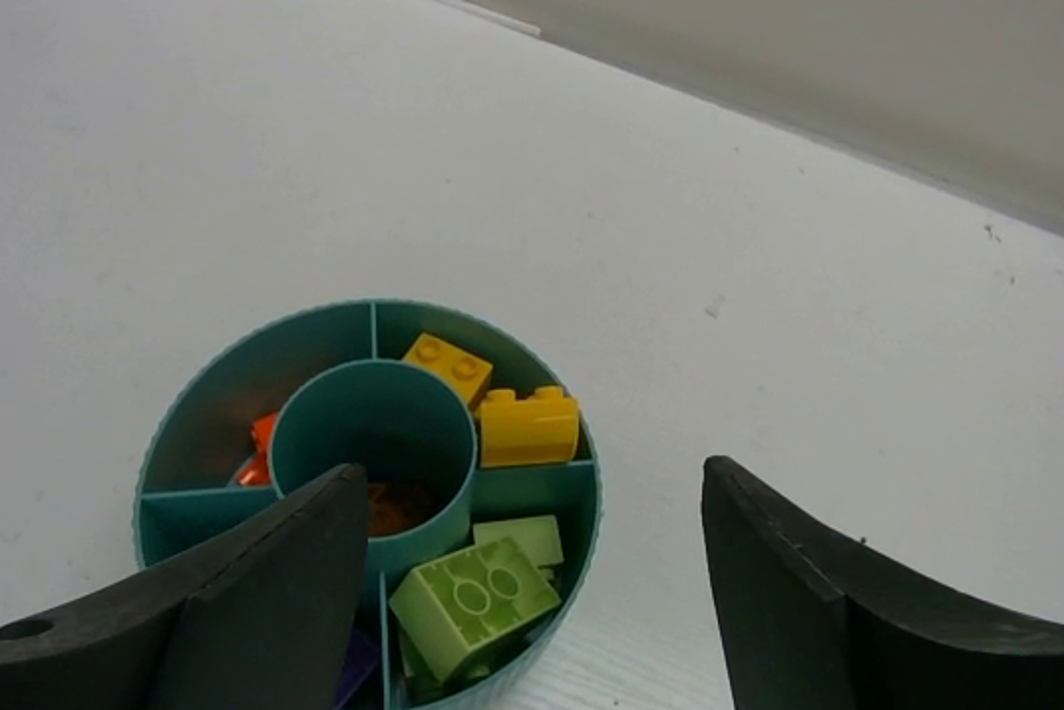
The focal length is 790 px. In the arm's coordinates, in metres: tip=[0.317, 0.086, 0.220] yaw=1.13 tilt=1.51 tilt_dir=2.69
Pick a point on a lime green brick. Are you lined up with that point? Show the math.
Lime green brick: at (476, 597)
Going straight down, the gripper lands at: (491, 666)
Gap right in the picture ~ -0.006 m
Gap up in the picture ~ 0.019 m
Picture right, in the arm's axes = (cos(yaw), sin(yaw)) = (cos(1.13), sin(1.13)) = (0.427, 0.904)
Picture up, in the arm's axes = (-sin(yaw), cos(yaw)) = (-0.904, 0.427)
Move = gap right * picture right + gap up * picture up = -0.006 * (0.427, 0.904) + 0.019 * (-0.904, 0.427) = (-0.020, 0.003) m
Target = tip + move = (0.317, 0.086) + (-0.020, 0.003) = (0.297, 0.089) m
Distance to move = sqrt((-0.020)**2 + 0.003**2) = 0.02022 m
Lined up (within 0.02 m)? 0.02022 >= 0.02, so no
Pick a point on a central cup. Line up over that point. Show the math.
Central cup: at (388, 418)
Going straight down, the gripper lands at: (491, 666)
Gap right in the picture ~ -0.040 m
Gap up in the picture ~ 0.077 m
Picture right, in the arm's axes = (cos(yaw), sin(yaw)) = (cos(1.13), sin(1.13)) = (0.427, 0.904)
Picture up, in the arm's axes = (-sin(yaw), cos(yaw)) = (-0.904, 0.427)
Move = gap right * picture right + gap up * picture up = -0.040 * (0.427, 0.904) + 0.077 * (-0.904, 0.427) = (-0.087, -0.003) m
Target = tip + move = (0.317, 0.086) + (-0.087, -0.003) = (0.230, 0.083) m
Distance to move = sqrt((-0.087)**2 + (-0.003)**2) = 0.087 m
Already lined up (within 0.02 m)? 0.087 >= 0.02, so no
